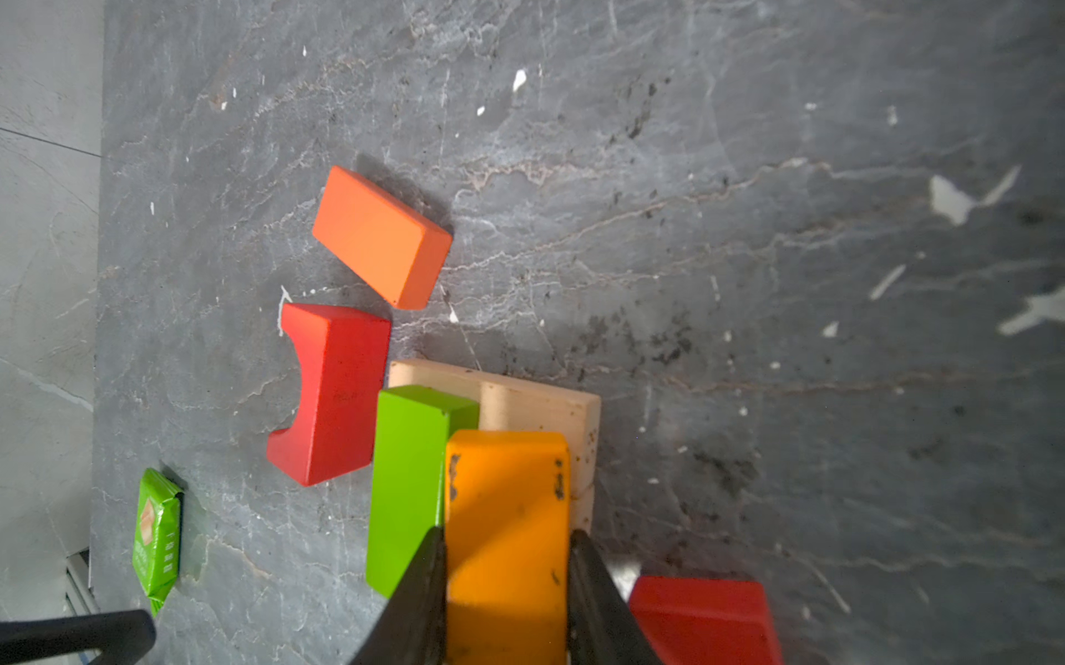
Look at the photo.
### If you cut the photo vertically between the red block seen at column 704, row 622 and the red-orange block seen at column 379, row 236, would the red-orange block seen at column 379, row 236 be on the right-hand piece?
no

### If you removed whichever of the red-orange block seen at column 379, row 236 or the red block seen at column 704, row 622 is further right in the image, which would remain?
the red-orange block

